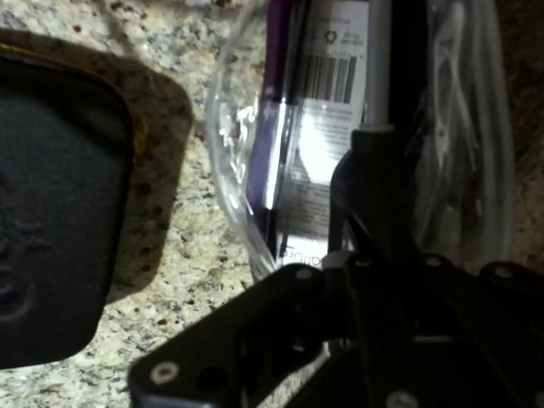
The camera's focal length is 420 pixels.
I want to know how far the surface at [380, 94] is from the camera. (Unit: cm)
About 14.4 centimeters from the camera.
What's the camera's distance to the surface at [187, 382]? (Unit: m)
Roughly 0.083 meters from the viewpoint.
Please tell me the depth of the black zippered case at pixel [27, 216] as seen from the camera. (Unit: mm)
The black zippered case at pixel [27, 216] sits about 170 millimeters away.
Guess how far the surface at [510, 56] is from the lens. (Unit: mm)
About 232 millimeters from the camera.
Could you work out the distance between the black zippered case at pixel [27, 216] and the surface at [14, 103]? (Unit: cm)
I'd say 4.3 centimeters.
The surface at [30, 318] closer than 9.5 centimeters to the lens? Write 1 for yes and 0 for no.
0
